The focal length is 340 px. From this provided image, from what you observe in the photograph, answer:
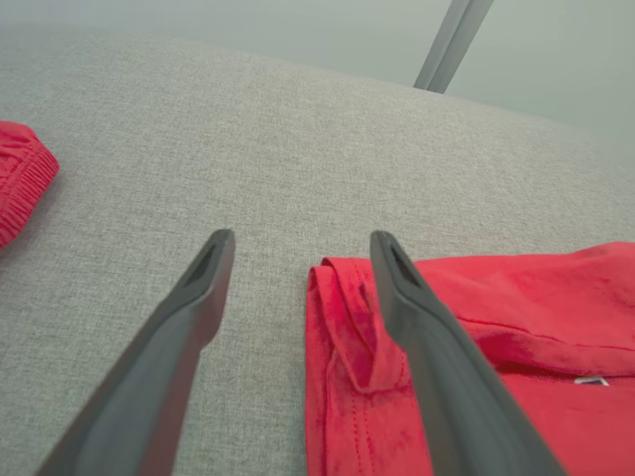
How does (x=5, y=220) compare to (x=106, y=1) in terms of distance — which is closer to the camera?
(x=5, y=220)

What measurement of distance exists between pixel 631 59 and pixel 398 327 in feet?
3.023

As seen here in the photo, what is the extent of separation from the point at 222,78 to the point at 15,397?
0.282 meters

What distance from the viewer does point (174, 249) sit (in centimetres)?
18.1

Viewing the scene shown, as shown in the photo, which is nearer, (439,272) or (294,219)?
(439,272)

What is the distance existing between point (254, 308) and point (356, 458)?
78 mm

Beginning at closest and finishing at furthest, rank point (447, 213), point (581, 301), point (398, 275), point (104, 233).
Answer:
point (398, 275)
point (104, 233)
point (581, 301)
point (447, 213)

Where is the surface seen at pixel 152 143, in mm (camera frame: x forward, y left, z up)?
(226, 115, 66)

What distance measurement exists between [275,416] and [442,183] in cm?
20.8

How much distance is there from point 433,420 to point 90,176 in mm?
219

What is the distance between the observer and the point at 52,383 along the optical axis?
13.4cm

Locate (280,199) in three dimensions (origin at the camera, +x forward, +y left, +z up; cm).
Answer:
(22.1, 2.4, 2.6)

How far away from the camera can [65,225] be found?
17.3 centimetres

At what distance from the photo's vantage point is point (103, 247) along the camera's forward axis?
17.2 cm

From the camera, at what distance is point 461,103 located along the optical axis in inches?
16.22

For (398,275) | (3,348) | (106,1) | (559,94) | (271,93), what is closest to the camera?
(398,275)

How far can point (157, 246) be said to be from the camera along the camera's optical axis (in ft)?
0.589

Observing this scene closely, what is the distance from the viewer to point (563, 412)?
0.560 ft

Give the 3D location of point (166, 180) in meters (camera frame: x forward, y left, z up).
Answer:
(0.208, 0.095, 0.036)

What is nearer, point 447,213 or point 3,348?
point 3,348

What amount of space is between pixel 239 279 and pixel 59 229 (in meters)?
0.102

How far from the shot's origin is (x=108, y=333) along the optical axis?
0.150 metres

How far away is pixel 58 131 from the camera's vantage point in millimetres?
214
